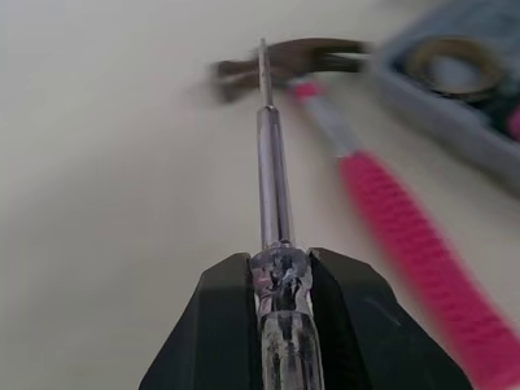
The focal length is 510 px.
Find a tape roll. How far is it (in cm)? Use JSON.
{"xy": [459, 48], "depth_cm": 21.7}
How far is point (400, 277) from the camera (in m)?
0.176
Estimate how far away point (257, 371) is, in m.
0.066
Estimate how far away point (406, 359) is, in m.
0.064
